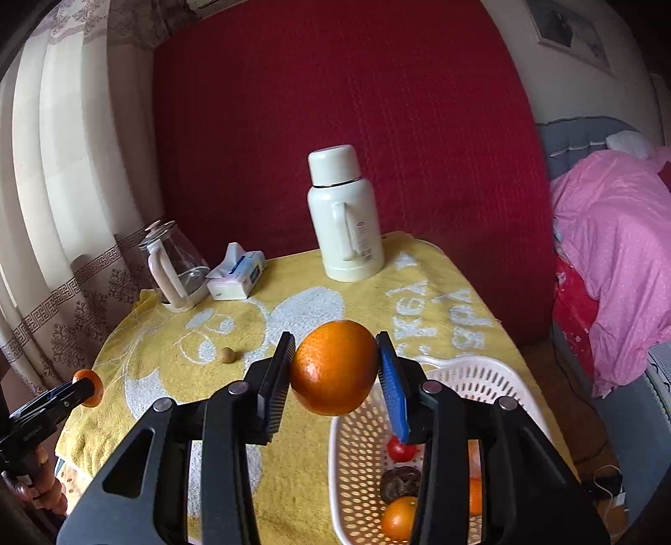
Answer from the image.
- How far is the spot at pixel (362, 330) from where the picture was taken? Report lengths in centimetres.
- approx. 10.7cm
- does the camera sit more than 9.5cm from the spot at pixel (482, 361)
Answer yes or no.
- yes
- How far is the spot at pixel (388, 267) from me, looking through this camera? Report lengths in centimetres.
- approx. 50.2cm
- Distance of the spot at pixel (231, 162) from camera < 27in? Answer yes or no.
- no
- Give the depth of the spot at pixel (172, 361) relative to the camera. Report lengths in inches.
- approx. 15.1in
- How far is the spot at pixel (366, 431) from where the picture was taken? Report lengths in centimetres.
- approx. 20.9cm
